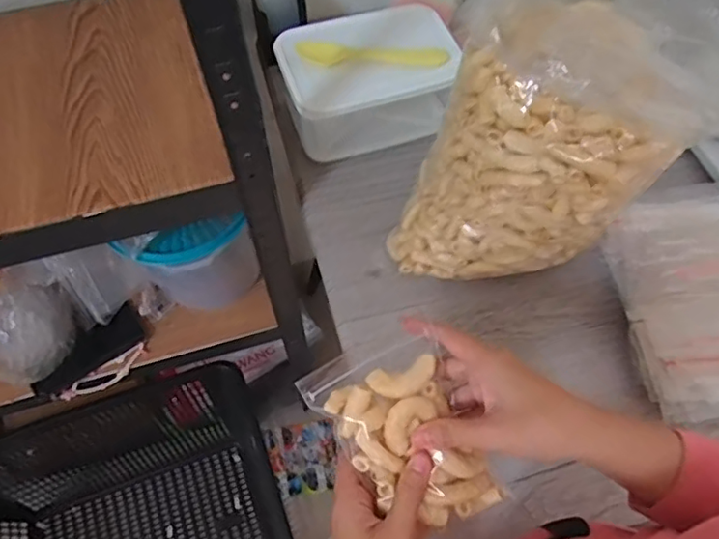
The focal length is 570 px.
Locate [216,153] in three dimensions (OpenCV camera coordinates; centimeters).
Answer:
(-13.6, -11.1, 54.6)

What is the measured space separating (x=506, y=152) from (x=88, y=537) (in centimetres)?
124.5

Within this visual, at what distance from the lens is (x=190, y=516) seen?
4.072ft

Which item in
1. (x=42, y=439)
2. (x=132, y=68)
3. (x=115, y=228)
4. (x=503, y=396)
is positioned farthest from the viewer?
(x=42, y=439)

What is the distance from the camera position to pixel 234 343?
0.898 meters

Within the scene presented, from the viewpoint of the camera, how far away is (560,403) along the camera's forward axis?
13.93 inches

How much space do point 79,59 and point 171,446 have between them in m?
0.898

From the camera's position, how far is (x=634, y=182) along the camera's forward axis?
0.414 meters

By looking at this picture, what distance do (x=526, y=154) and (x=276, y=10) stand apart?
44.7cm

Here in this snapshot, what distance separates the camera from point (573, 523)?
0.397 m

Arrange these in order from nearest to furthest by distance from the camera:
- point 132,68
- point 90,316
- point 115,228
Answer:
1. point 115,228
2. point 132,68
3. point 90,316

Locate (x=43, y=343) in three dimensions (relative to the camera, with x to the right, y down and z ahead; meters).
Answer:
(-0.434, 0.101, 0.784)

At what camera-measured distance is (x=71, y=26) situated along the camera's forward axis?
643 mm

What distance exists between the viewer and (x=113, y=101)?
599 mm

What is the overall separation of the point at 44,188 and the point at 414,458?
1.381 feet

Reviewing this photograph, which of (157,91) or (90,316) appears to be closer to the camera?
(157,91)

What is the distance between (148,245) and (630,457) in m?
0.572

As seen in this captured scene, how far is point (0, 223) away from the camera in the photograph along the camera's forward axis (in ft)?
1.706

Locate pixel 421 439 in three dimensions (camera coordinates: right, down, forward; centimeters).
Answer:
(4.1, 11.1, 37.4)

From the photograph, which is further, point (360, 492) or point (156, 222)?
point (156, 222)

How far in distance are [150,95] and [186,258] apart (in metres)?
0.209

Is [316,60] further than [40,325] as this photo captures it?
No

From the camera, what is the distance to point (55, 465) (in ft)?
3.669
